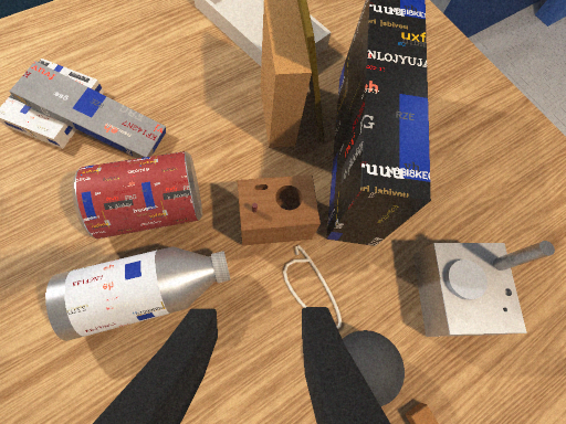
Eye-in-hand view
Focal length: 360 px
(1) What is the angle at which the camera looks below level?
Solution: 69°
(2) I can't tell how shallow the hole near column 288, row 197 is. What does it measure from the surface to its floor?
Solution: 2.9 centimeters
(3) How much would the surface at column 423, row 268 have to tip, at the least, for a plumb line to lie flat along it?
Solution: 0°
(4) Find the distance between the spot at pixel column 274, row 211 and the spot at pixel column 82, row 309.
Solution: 19.1 centimeters
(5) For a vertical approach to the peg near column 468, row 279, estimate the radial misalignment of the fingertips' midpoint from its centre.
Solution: 21.4 centimeters
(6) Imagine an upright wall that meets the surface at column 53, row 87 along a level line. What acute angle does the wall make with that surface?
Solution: 77°
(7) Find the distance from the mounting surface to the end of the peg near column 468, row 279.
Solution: 0.6 centimeters
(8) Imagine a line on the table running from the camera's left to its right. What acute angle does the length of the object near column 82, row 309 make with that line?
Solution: 16°
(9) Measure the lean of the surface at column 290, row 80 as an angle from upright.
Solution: 0°
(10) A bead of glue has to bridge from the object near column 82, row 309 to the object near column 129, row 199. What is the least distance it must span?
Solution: 2.4 centimeters
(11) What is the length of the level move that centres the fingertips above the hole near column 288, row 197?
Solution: 14.0 centimeters
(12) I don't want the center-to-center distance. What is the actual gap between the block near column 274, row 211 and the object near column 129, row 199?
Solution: 3.9 centimeters
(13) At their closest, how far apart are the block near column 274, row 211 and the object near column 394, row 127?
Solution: 1.7 centimeters
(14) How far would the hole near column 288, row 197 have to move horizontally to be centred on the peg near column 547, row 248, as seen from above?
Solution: 22.4 centimeters
